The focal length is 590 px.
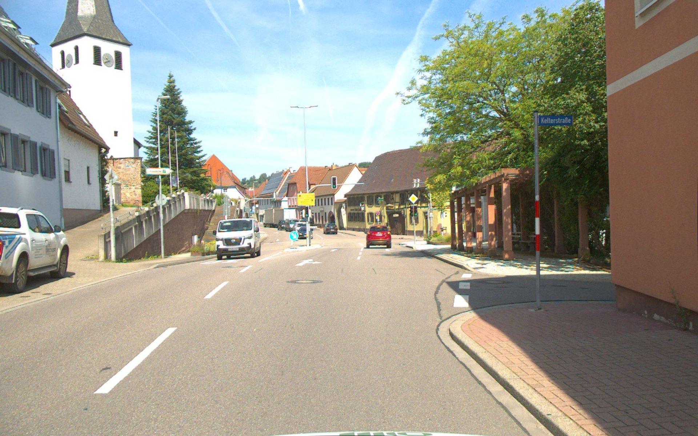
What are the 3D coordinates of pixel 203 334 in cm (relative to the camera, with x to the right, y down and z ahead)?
(-196, 148, 759)

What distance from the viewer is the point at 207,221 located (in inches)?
2400

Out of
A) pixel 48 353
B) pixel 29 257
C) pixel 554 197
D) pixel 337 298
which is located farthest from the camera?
pixel 554 197

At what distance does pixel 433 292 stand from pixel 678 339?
550 cm

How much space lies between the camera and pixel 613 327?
7.09 metres

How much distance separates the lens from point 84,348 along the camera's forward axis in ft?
22.6

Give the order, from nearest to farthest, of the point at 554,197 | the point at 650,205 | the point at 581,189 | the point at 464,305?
the point at 650,205, the point at 464,305, the point at 581,189, the point at 554,197

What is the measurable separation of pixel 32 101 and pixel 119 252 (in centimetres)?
815

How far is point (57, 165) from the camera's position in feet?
94.3

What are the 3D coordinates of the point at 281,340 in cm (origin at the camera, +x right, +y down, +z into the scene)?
(-89, 146, 712)

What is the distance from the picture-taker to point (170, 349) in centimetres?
676

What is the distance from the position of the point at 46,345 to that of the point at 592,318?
6.98 meters

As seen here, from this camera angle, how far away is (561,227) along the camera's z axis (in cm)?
2189

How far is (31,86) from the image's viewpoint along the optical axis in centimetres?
2558

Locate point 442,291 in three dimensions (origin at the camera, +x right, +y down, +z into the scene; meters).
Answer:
(1.77, 1.48, 11.89)

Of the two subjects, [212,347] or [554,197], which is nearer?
[212,347]

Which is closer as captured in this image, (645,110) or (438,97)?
(645,110)

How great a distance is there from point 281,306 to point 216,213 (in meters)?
58.9

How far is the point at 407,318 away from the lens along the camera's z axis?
8.75 m

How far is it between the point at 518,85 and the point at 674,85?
733 inches

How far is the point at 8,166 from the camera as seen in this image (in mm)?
23033

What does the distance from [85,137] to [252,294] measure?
2778cm

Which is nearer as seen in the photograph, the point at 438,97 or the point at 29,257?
the point at 29,257
